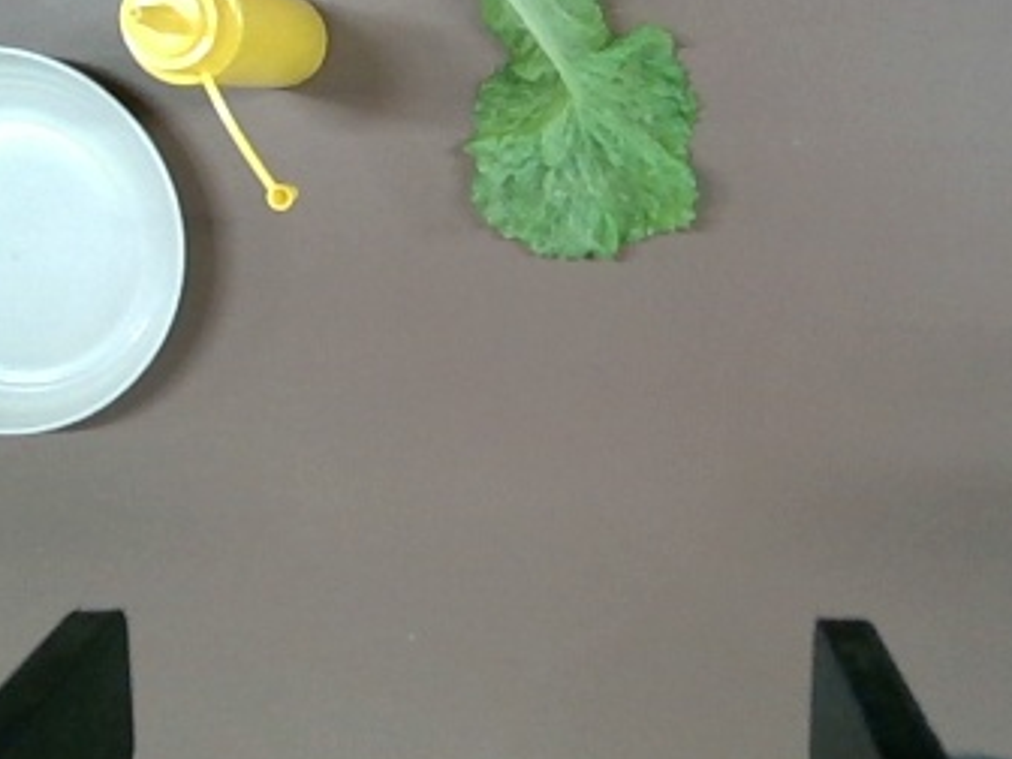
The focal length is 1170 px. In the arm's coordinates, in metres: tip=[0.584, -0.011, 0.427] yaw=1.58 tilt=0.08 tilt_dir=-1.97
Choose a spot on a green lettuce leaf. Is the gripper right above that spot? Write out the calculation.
Green lettuce leaf: at (582, 124)
Where the gripper would land: (594, 269)
Gap right in the picture ~ -0.003 m
Gap up in the picture ~ 0.072 m
Picture right, in the arm's axes = (cos(yaw), sin(yaw)) = (cos(1.58), sin(1.58)) = (-0.009, 1.000)
Picture up, in the arm's axes = (-sin(yaw), cos(yaw)) = (-1.000, -0.009)
Move = gap right * picture right + gap up * picture up = -0.003 * (-0.009, 1.000) + 0.072 * (-1.000, -0.009) = (-0.072, -0.004) m
New position = tip + move = (0.584, -0.011) + (-0.072, -0.004) = (0.512, -0.015) m
Distance to move = sqrt((-0.072)**2 + (-0.004)**2) = 0.072 m
Lined up (within 0.02 m)? 0.072 >= 0.02, so no
